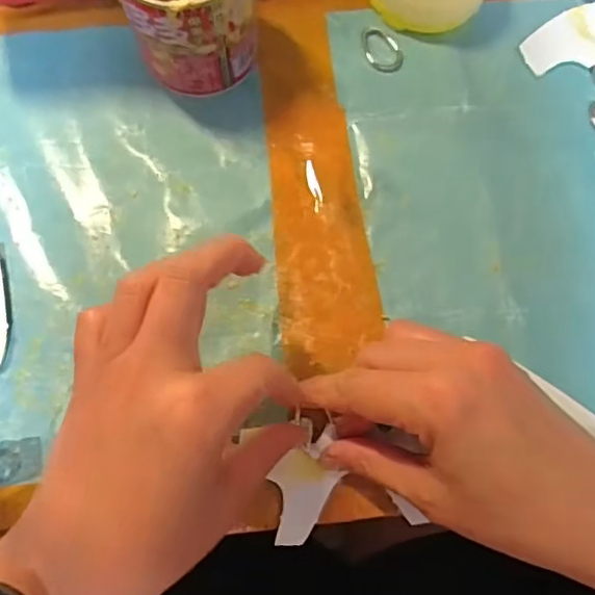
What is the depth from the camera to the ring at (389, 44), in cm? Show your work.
Edge pixels: (380, 30), (380, 72)
True span parallel to the image plane ≈ 2.4 cm
Span in pixels = 72 − 30 = 42 px
Focal length ≈ 600 px
Distance = focal length × true span / span in pixels = 600 × 2.4 / 42 = 34.3 cm
